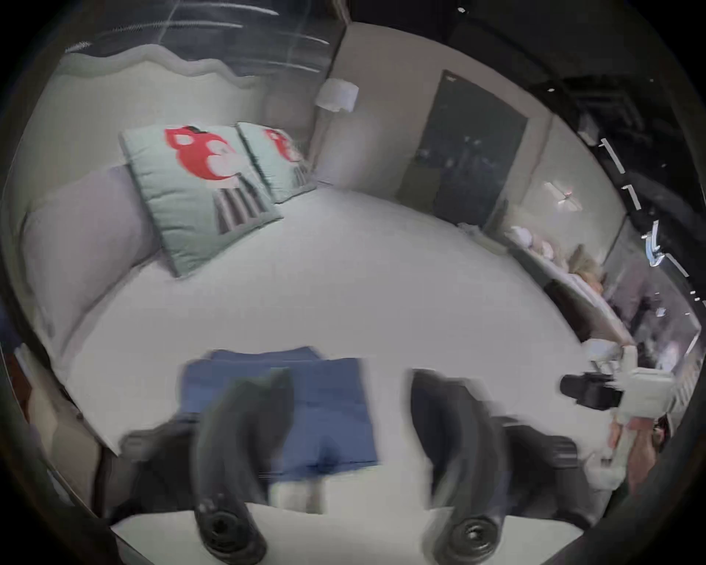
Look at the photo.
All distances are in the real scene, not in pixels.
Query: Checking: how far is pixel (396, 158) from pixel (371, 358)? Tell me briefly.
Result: As the crow flies, pixel (396, 158) to pixel (371, 358) is 108.6 inches.
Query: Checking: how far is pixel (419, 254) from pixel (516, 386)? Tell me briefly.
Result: As the crow flies, pixel (419, 254) to pixel (516, 386) is 20.1 inches.
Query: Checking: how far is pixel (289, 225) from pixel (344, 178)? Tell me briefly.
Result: As the crow flies, pixel (289, 225) to pixel (344, 178) is 90.6 inches.
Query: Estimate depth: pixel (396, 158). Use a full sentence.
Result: The estimated depth of pixel (396, 158) from the camera is 94.3 inches.
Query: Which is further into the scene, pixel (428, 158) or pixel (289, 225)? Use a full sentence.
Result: Looking at pixel (428, 158) and pixel (289, 225), the one further back is pixel (428, 158).
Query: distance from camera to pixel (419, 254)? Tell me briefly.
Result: Looking through the camera, pixel (419, 254) is about 27.6 inches away.
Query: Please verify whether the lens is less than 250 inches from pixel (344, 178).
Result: Yes
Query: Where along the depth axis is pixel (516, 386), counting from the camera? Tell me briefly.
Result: Looking through the camera, pixel (516, 386) is about 12.8 inches away.
